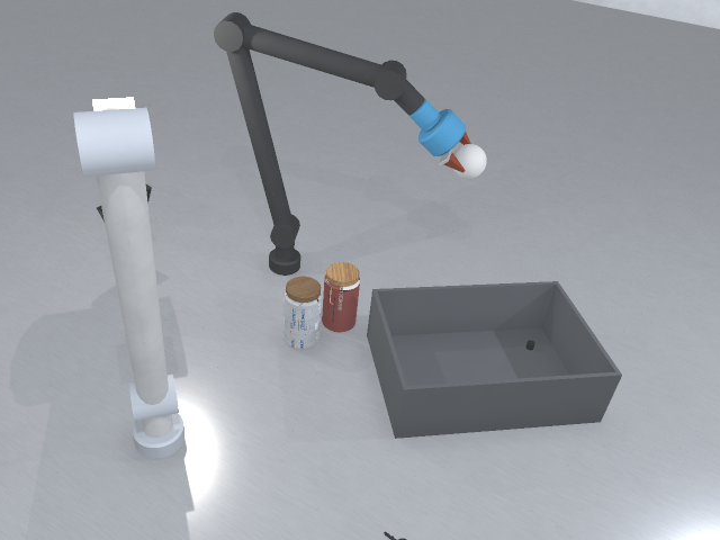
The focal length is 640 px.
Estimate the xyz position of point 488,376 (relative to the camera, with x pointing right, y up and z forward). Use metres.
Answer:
(0.245, -0.203, 1.240)

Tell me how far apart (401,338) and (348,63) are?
539mm

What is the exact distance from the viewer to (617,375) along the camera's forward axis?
3.622 ft

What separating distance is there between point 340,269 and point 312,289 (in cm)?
8.6

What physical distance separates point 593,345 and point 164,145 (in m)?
1.343

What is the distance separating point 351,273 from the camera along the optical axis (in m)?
1.248

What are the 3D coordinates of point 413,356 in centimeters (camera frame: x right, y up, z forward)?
(10.4, -16.9, 126.7)

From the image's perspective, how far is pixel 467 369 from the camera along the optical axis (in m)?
1.250

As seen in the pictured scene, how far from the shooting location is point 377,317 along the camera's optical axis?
120.2cm

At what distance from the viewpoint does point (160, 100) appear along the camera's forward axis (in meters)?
2.175

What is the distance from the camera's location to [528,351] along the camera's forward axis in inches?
51.46

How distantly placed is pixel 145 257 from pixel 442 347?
721 mm

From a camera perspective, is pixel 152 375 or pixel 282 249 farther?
pixel 282 249

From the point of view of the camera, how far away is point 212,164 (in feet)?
6.025

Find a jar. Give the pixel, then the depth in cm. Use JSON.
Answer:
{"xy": [340, 297], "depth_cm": 124.7}

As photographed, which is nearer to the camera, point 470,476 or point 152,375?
point 152,375

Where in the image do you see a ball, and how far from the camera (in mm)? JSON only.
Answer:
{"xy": [470, 160], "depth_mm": 1232}

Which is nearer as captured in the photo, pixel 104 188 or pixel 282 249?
pixel 104 188

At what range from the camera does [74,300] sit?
1.313m
